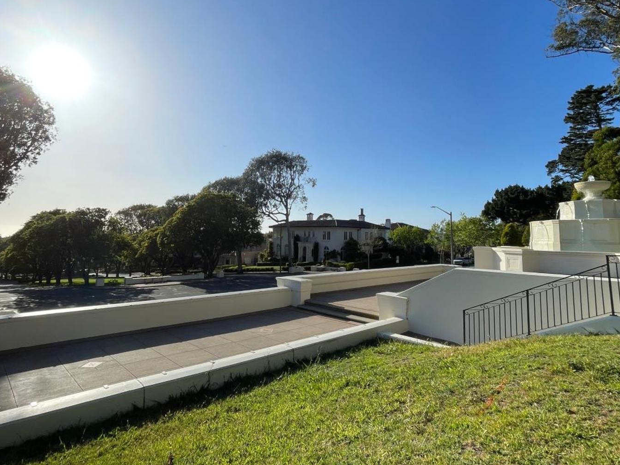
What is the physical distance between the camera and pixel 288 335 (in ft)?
24.0

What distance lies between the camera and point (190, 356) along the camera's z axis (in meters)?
6.04

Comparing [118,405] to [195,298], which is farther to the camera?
[195,298]

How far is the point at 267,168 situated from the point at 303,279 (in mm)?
31366

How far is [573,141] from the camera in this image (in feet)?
109

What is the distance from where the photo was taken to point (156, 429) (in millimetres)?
3834

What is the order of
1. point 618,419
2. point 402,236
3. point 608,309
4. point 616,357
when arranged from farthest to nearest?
1. point 402,236
2. point 608,309
3. point 616,357
4. point 618,419

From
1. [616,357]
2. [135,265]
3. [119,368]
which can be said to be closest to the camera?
[616,357]

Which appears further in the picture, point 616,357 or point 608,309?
point 608,309

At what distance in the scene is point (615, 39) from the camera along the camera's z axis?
20.0 m

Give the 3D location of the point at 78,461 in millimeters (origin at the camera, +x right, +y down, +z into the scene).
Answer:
(-1955, 1915, 3313)

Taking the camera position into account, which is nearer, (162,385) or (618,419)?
(618,419)

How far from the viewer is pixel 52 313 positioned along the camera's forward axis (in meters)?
6.57

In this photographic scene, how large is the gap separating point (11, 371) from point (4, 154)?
21324 millimetres

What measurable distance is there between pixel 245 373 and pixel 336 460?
2510mm

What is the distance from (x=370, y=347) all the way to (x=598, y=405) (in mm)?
3772

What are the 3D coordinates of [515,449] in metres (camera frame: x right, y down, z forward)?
(1.48, 1.53, 2.66)

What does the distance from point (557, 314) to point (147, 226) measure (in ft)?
164

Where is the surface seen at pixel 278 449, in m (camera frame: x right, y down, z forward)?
(-0.25, 1.78, 3.20)

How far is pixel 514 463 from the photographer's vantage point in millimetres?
2524

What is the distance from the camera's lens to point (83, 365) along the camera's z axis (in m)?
5.62

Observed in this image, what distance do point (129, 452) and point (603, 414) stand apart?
401 cm

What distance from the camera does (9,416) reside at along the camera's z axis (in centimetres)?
369
